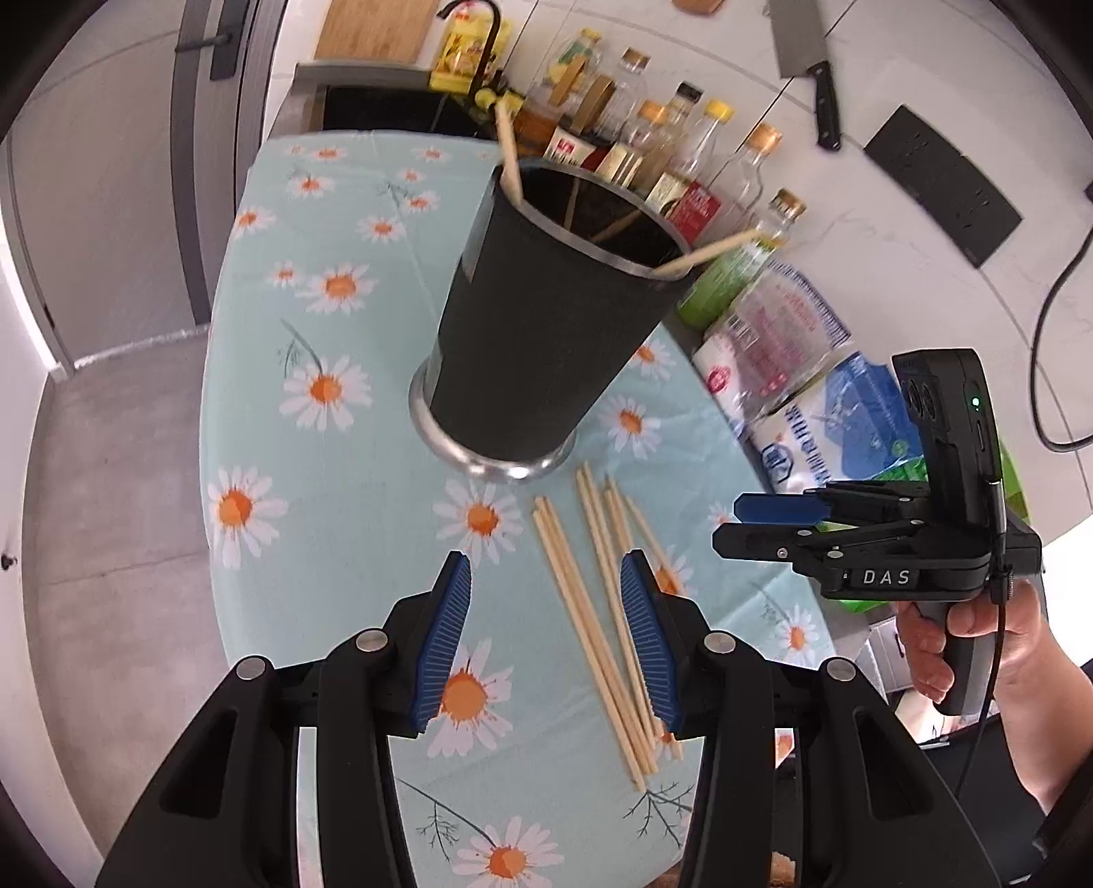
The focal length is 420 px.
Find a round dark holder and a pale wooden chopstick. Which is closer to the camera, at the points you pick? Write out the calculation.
Round dark holder: at (548, 309), depth ~ 16.4 cm
Pale wooden chopstick: at (540, 513), depth ~ 26.6 cm
Depths: 16.4 < 26.6
Closer: round dark holder
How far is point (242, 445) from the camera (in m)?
0.205
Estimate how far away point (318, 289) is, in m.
0.282
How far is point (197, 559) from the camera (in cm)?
80.6
